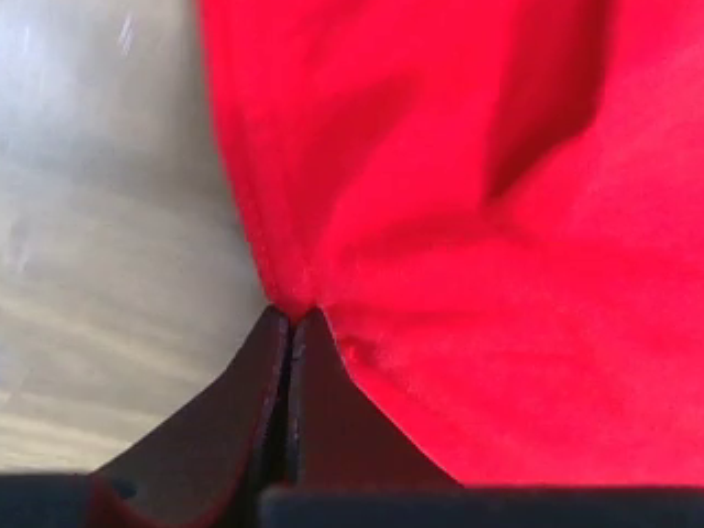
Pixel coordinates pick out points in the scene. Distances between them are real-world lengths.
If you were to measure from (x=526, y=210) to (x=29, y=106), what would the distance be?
100 mm

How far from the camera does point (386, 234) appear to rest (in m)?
0.178

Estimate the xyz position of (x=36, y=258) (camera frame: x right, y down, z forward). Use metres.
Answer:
(-0.065, -0.001, 0.175)

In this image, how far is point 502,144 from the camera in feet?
0.572

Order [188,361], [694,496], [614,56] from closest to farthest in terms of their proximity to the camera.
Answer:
[694,496] → [614,56] → [188,361]

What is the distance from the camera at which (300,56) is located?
161mm

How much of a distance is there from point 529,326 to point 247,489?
0.126 m

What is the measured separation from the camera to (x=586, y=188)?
17.8 cm

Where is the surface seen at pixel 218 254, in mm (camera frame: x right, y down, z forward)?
(-28, -2, 181)

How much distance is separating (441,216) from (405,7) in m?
0.044

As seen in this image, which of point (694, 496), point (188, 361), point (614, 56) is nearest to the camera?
point (694, 496)

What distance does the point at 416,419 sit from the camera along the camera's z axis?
0.205 meters

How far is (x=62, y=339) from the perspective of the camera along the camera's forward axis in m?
0.184

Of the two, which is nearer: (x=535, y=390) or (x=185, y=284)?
(x=185, y=284)

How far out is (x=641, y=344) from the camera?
0.199 meters

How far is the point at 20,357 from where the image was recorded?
185 millimetres

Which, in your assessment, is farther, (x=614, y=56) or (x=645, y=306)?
(x=645, y=306)

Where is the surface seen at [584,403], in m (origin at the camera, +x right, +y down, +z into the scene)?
(0.055, 0.033, 0.209)

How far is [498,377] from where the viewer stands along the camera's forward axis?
7.94 inches

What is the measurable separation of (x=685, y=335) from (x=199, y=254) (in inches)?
4.42

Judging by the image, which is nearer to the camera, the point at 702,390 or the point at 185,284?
the point at 185,284

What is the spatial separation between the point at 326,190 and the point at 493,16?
0.047 meters

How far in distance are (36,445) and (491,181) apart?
118mm
